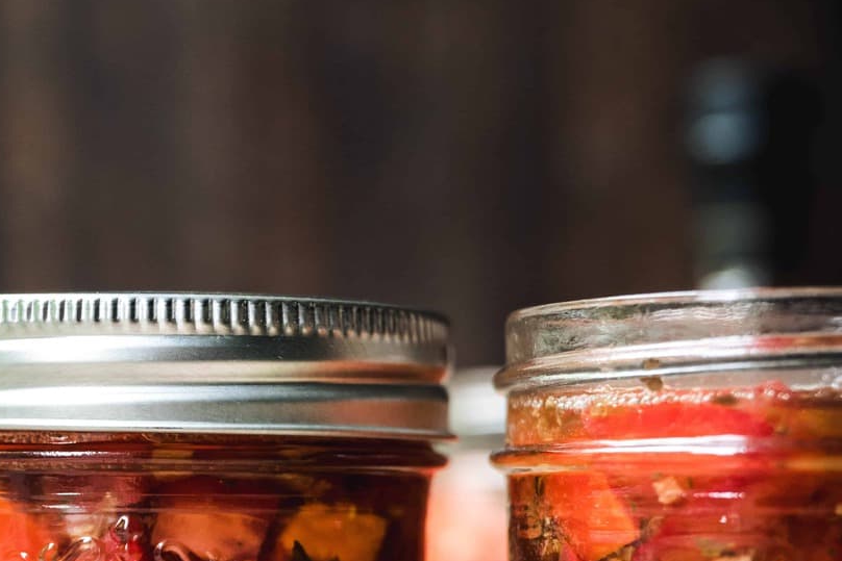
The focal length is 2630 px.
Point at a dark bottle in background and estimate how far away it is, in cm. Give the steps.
Position in the image: (748, 172)
Endpoints: (748, 286), (750, 61)
Size in pixels = √((750 − 748)² + (286 − 61)²) = 225 px
True size ≈ 4.6 cm
Depth = focal length × true size ÷ size in pixels = 2630 × 4.6 ÷ 225 = 53.8 cm
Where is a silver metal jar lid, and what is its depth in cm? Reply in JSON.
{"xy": [162, 366], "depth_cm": 33.6}
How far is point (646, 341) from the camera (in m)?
0.324
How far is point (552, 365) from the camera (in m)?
0.336
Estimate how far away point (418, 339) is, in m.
0.355
